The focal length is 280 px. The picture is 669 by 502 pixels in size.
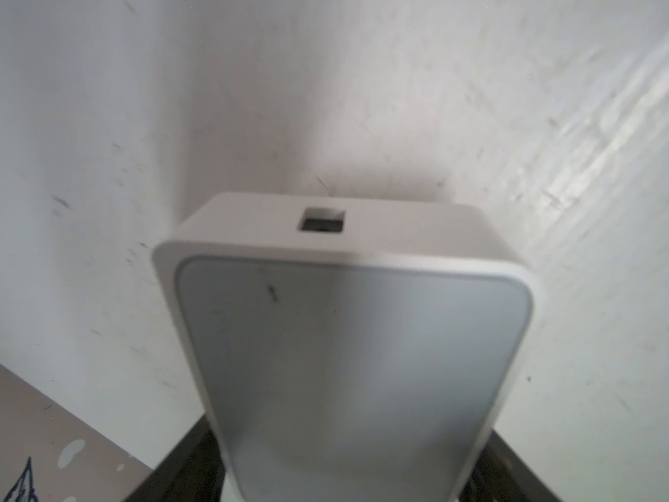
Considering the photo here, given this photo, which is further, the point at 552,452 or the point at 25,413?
the point at 25,413

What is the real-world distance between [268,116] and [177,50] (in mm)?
36

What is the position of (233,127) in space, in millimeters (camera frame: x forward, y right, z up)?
(96, -35, 40)

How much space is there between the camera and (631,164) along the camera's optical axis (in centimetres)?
6.6

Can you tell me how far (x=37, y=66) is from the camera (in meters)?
0.11

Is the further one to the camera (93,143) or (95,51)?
(93,143)

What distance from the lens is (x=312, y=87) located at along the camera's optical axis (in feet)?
0.27

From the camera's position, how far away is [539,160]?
0.07 m

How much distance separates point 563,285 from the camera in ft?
0.27

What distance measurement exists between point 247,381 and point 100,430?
0.36 m

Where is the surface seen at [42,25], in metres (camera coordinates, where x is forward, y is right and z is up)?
(0.103, -0.108, 0.078)

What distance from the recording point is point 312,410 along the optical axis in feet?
0.22

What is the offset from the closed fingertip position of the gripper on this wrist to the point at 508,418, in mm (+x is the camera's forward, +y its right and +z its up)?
(19, 70, -14)

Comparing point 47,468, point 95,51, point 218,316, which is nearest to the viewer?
point 218,316

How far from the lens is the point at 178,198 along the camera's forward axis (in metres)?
0.12

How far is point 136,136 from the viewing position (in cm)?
11.2

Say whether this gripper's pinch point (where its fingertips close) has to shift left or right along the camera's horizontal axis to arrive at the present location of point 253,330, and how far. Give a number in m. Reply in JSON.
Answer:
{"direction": "left", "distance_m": 0.016}

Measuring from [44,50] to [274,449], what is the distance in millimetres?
158

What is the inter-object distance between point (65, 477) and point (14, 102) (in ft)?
1.29

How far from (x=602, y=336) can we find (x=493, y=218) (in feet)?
0.16

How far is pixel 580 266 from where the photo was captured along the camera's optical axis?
3.13 inches

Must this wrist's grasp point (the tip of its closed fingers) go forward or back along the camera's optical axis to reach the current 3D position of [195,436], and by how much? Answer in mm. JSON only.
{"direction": "back", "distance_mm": 20}

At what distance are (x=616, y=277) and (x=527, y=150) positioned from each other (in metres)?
0.04

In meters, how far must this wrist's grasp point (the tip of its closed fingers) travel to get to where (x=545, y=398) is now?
0.08

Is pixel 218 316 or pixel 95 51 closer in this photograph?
pixel 218 316

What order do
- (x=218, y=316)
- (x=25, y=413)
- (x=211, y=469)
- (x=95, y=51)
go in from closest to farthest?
(x=218, y=316) < (x=211, y=469) < (x=95, y=51) < (x=25, y=413)

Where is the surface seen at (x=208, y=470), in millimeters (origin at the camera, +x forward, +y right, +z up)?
(78, -34, -56)
